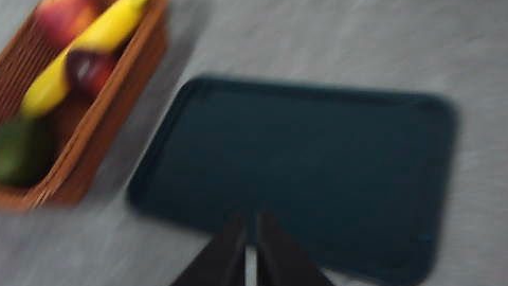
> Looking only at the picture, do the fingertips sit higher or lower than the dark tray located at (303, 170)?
lower
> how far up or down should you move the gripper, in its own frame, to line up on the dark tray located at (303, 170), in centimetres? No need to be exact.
12cm down
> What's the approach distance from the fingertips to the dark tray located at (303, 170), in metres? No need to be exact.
0.25m
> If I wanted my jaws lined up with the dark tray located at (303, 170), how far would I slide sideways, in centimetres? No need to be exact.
5cm to the right
